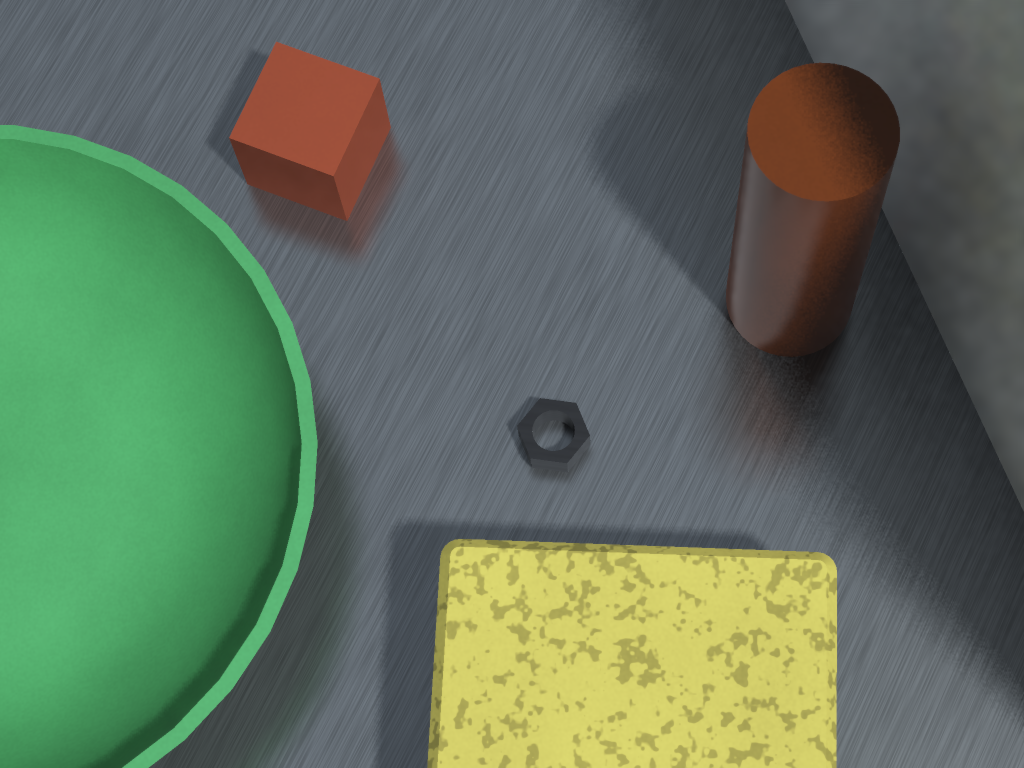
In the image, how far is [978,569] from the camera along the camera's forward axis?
432 mm

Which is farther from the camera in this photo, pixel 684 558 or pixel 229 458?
pixel 229 458

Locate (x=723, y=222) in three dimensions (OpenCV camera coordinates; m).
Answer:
(0.044, -0.034, 0.458)

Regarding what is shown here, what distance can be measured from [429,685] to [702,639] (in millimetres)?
64

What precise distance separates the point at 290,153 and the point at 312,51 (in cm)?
4.2

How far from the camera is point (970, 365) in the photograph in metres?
0.435

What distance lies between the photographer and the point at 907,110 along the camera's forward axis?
0.415 meters

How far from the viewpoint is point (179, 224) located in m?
0.433

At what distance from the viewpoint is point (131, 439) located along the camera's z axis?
44.5cm

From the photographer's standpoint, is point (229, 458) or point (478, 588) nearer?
point (478, 588)

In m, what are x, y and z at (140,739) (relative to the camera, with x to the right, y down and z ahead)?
(-0.069, 0.066, 0.406)

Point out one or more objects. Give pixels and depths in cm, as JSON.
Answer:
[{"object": "nut", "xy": [545, 415], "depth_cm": 44.2}, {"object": "cube", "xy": [311, 130], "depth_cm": 44.4}]

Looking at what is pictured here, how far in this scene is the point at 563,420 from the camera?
1.459 feet

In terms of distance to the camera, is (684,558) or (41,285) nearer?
(684,558)

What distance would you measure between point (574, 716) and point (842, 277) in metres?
0.097

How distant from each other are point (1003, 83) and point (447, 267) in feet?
0.459

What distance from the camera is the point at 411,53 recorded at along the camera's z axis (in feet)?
1.556

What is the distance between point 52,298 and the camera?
0.452 metres
